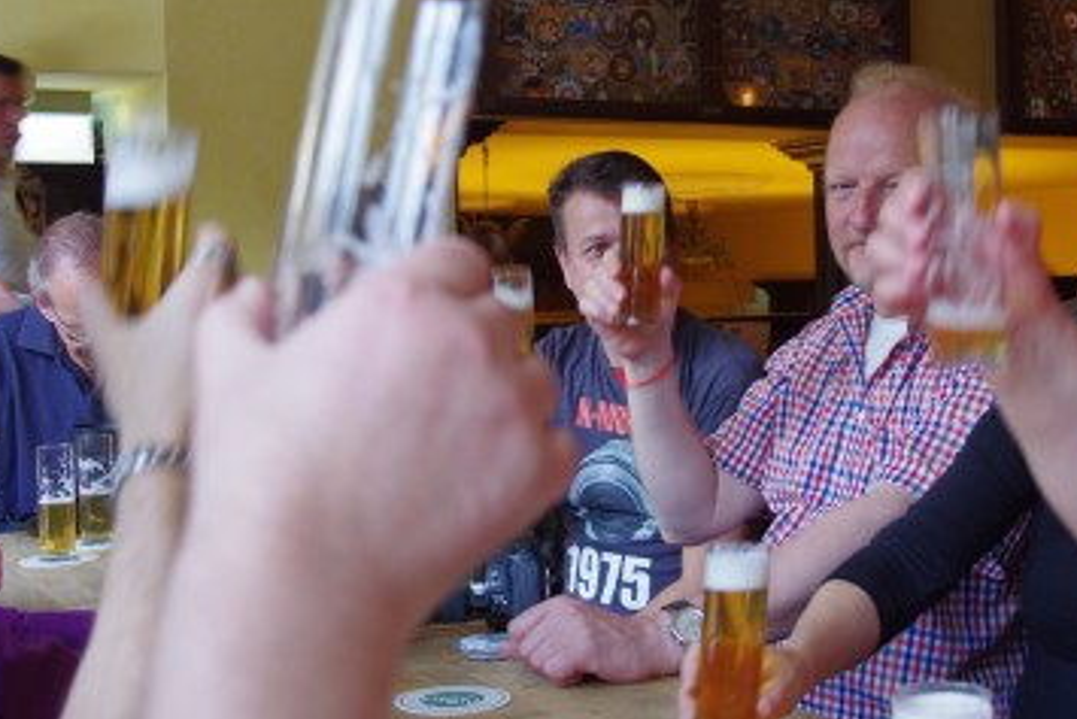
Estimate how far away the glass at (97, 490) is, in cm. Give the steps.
Opposite edges: (93, 426), (99, 551)
Actual size ≈ 17.4 cm
Size in the image = √((99 - 93)² + (551 - 426)²) = 125 px
Focal length ≈ 1640 px
Distance from the camera = focal length · actual size / size in the image = 1640 · 17.4 / 125 = 228.3 cm
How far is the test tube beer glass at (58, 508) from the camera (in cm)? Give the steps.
Opposite edges: (56, 442), (57, 559)
Actual size ≈ 15.7 cm
Size in the image = √((57 - 56)² + (559 - 442)²) = 117 px
Distance from the camera = focal length · actual size / size in the image = 1640 · 15.7 / 117 = 220.1 cm
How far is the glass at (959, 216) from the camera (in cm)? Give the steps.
Opposite edges: (961, 105), (962, 361)
Actual size ≈ 15.9 cm
Size in the image = √((962 - 961)² + (361 - 105)²) = 256 px
Distance from the camera = focal length · actual size / size in the image = 1640 · 15.9 / 256 = 101.9 cm
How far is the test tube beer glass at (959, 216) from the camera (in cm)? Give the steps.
Opposite edges: (958, 104), (966, 360)
Actual size ≈ 15.9 cm
Size in the image = √((966 - 958)² + (360 - 104)²) = 256 px
Distance from the camera = focal length · actual size / size in the image = 1640 · 15.9 / 256 = 101.9 cm
